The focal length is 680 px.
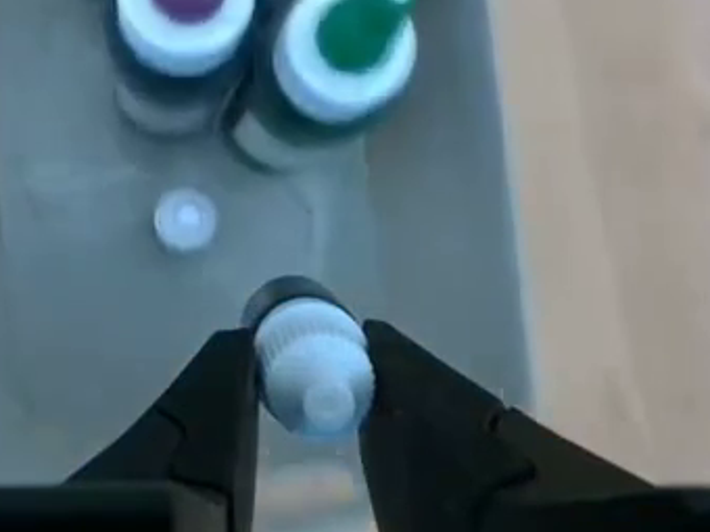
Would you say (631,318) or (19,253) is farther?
(631,318)

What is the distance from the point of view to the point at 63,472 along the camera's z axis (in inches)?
7.94

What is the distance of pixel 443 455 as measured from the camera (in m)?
0.071

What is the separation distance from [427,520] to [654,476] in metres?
0.226

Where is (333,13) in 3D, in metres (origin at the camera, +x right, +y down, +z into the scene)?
(-0.004, -0.047, 0.124)

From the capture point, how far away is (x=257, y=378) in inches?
3.59

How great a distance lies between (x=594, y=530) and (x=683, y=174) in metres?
0.254

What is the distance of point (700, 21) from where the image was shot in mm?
275

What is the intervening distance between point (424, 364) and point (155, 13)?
8.1cm

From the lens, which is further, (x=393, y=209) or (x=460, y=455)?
(x=393, y=209)

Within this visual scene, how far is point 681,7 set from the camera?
0.893 ft

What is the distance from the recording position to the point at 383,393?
8.8 cm

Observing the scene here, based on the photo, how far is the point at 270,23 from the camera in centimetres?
13.5

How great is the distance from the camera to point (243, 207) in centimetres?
22.2

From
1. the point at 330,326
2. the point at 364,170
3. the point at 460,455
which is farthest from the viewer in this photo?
the point at 364,170

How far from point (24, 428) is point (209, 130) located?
11.2cm

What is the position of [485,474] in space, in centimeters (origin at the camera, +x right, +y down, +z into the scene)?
(1.1, 1.9, 6.5)
